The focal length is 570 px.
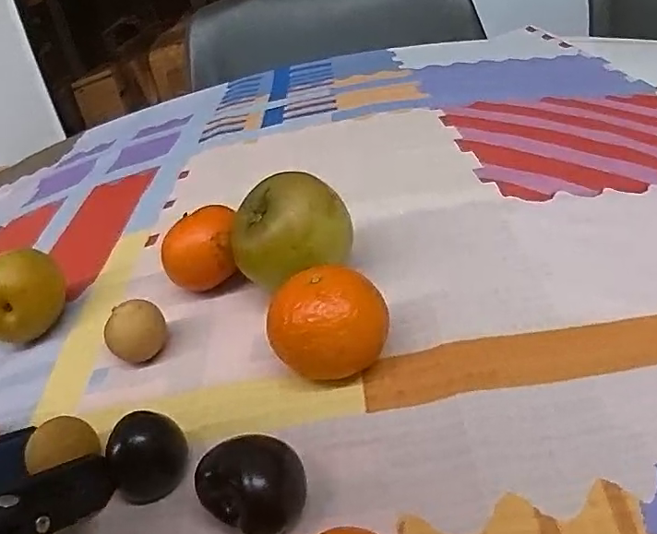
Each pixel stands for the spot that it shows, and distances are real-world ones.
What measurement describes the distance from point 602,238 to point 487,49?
0.439m

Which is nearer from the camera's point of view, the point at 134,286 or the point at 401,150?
the point at 134,286

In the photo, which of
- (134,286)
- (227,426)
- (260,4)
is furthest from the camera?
(260,4)

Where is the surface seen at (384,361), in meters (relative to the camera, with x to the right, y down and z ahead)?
(0.019, 0.033, 0.196)

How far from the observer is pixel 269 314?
0.191 m

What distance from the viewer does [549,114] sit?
0.387m

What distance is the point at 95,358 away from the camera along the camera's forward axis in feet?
0.782

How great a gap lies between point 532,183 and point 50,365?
25.9 cm

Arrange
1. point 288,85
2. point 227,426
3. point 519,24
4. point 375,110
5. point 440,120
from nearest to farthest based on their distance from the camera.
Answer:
point 227,426, point 440,120, point 375,110, point 288,85, point 519,24

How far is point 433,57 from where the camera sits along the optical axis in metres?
0.592

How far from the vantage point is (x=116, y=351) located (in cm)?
22.0

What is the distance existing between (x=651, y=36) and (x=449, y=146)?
0.656 m

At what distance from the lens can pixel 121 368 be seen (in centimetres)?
22.7

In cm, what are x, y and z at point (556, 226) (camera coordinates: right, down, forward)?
(10.5, -2.3, 25.3)

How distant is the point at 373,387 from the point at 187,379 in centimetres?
7.3

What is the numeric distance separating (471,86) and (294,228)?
32.6 cm

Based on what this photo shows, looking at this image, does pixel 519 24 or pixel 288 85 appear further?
pixel 519 24

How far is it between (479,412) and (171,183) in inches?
11.98

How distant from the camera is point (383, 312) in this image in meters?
0.184

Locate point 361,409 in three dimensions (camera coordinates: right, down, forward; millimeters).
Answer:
(11, 46, 179)

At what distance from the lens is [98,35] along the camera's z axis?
4.196 feet

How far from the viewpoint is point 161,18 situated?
1.272 metres

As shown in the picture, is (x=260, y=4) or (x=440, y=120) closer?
(x=440, y=120)
